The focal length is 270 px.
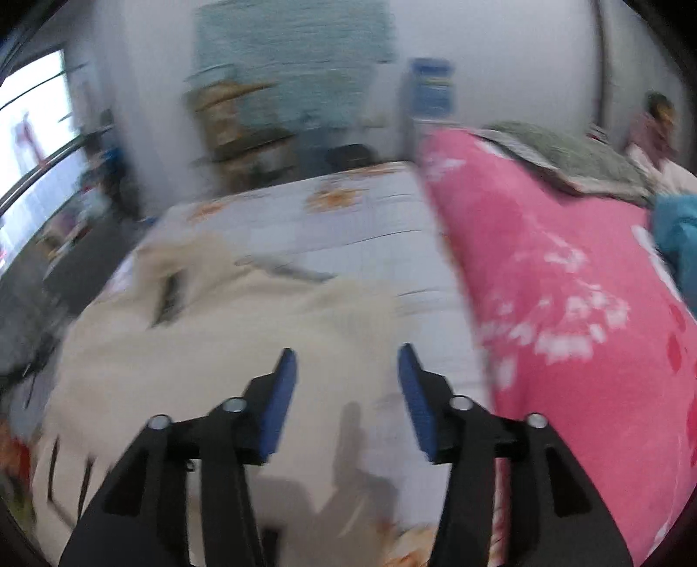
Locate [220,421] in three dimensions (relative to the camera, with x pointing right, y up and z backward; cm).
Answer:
(-3.7, -4.0, -6.7)

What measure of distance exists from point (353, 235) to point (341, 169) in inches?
47.40

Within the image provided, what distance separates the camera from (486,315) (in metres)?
0.222

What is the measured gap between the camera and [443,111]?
4.093 feet

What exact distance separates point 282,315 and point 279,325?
0.048 ft

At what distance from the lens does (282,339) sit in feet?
0.716

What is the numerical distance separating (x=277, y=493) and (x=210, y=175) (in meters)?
1.993

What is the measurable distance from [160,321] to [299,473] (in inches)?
9.93

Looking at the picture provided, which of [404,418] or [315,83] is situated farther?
[315,83]

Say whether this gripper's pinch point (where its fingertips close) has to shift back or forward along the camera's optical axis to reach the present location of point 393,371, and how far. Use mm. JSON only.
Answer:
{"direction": "forward", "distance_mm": 66}

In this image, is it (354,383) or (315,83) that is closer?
(354,383)

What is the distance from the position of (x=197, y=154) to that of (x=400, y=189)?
5.750 feet

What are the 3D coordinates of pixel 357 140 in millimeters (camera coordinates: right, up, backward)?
(82, 1002, -1622)

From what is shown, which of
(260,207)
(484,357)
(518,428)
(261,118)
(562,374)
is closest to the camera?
(518,428)

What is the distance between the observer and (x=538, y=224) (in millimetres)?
254

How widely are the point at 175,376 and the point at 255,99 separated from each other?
1.873 m

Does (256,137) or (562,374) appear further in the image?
(256,137)

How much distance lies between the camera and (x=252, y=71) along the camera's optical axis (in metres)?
1.266

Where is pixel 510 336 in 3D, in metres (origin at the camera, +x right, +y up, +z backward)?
(0.137, -0.040, -0.190)

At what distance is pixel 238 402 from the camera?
0.249ft

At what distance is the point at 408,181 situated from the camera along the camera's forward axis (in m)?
0.416

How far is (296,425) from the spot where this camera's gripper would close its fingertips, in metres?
0.077

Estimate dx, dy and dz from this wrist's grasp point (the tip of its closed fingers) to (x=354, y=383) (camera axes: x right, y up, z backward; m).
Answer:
(0.006, -0.031, -0.054)

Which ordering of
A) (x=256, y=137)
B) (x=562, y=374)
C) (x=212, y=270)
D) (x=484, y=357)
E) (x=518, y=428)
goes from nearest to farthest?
(x=518, y=428)
(x=562, y=374)
(x=484, y=357)
(x=212, y=270)
(x=256, y=137)

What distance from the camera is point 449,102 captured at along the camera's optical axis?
1.209 meters

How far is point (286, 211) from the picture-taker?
421 mm

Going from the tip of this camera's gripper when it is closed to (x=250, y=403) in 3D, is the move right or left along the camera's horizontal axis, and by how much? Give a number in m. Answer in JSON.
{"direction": "left", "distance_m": 0.032}
